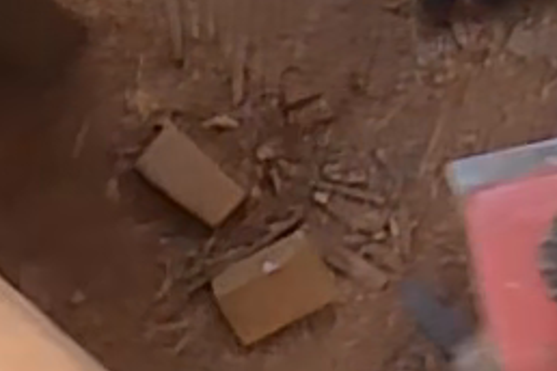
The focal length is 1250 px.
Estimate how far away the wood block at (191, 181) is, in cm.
114.1
